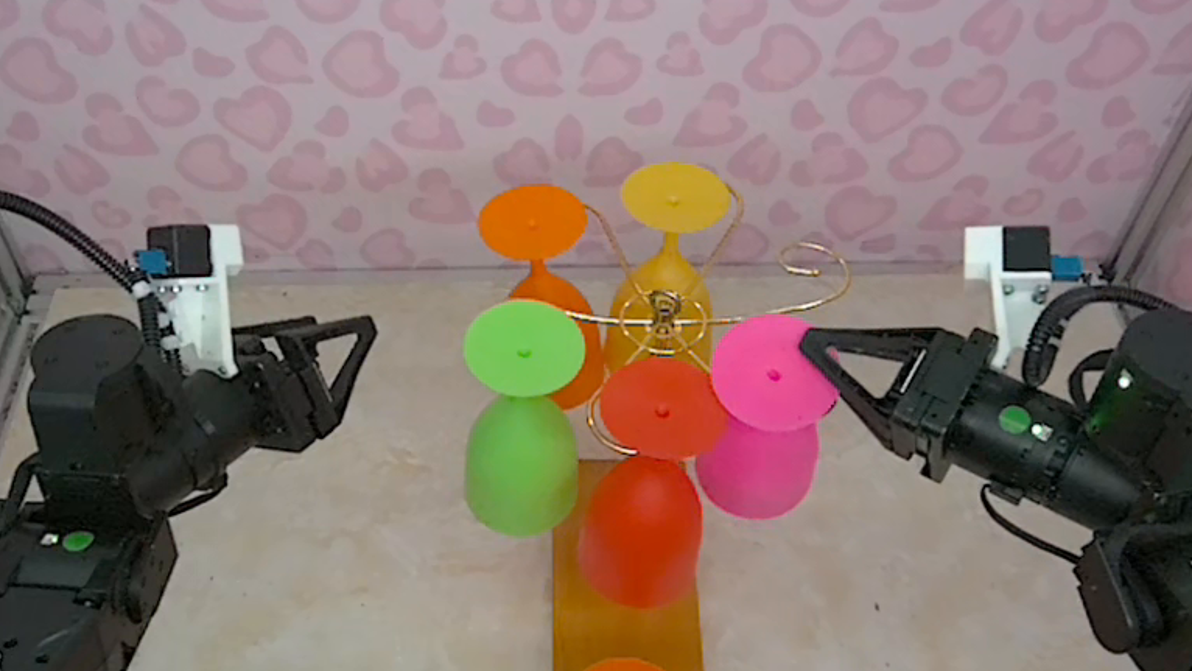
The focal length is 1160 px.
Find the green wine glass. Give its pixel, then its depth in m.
(517, 441), 0.771 m
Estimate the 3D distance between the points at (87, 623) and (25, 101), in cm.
70.6
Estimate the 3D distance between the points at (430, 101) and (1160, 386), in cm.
73.1
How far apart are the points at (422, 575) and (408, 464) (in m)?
0.12
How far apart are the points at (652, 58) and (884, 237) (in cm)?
34.5
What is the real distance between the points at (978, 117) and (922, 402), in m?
0.62
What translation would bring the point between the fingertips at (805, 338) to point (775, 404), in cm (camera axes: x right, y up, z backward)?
-2.2, -3.8, 1.7
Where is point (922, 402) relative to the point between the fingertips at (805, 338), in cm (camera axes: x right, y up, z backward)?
4.1, -3.6, 8.0
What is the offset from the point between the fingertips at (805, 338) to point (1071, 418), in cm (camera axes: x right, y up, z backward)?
12.0, -4.4, 8.0
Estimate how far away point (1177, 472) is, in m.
0.54
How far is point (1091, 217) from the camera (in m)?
1.22
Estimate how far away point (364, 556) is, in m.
1.02
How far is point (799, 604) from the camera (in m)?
0.98
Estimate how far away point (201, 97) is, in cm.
109.9
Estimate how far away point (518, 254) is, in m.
0.82
